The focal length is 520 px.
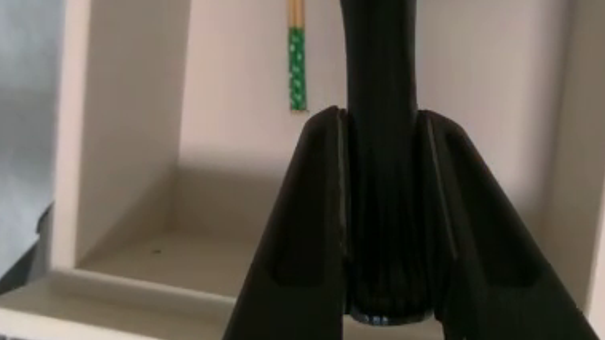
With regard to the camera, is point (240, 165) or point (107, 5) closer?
point (107, 5)

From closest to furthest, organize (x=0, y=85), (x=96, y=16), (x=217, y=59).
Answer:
(x=96, y=16), (x=217, y=59), (x=0, y=85)

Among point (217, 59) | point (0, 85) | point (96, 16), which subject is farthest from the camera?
point (0, 85)

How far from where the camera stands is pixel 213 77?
473 mm

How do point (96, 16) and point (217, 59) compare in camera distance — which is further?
point (217, 59)

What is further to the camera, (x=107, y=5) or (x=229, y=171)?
(x=229, y=171)

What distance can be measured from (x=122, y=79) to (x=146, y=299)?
159mm

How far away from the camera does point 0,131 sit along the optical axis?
1.023 meters

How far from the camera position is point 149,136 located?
0.439 metres

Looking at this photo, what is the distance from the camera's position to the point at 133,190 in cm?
43.1

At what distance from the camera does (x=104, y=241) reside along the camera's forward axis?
1.323 ft

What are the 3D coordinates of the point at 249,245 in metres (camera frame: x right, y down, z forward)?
(-0.047, 0.067, 0.482)

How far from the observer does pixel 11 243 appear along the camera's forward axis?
107.5 cm

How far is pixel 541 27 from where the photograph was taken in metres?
0.399

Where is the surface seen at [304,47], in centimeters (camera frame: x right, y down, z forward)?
(0.1, -10.7, 44.8)

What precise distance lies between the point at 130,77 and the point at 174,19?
76 mm

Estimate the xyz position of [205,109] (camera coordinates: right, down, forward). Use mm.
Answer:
(-88, -56, 479)

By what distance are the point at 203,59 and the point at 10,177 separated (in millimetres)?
746

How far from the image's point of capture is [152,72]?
1.401ft

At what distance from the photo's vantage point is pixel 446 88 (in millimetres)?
423

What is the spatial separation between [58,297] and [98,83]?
145 millimetres

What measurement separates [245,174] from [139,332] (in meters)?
0.187
